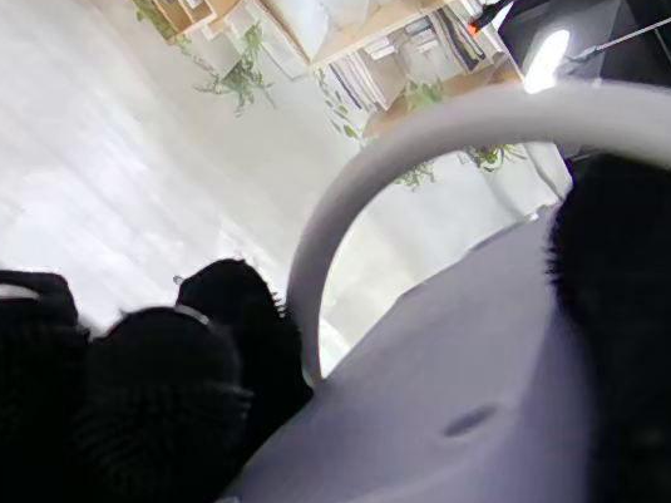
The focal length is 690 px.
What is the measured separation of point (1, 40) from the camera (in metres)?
0.65

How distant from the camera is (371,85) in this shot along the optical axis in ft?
3.66

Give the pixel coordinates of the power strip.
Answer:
(423, 467)

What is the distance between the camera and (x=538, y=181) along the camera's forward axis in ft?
4.50

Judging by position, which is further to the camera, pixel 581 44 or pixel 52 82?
pixel 581 44

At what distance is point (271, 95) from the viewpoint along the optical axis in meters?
0.92

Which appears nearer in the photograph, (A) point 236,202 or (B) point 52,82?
(B) point 52,82

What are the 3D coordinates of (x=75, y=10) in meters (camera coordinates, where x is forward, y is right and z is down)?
(0.730, -0.281, -0.264)

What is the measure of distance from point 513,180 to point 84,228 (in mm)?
865

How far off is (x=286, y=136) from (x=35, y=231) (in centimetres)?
39.5

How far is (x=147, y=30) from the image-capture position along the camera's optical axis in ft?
2.61

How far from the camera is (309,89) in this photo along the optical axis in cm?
99.2

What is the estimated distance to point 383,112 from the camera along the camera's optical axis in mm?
1115

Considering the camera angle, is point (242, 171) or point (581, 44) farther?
point (581, 44)

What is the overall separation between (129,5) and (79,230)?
1.000ft

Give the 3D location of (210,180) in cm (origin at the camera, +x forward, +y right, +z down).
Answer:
(78.1, -14.4, -8.1)

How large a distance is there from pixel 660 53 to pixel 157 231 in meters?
4.40

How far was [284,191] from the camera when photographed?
34.00 inches
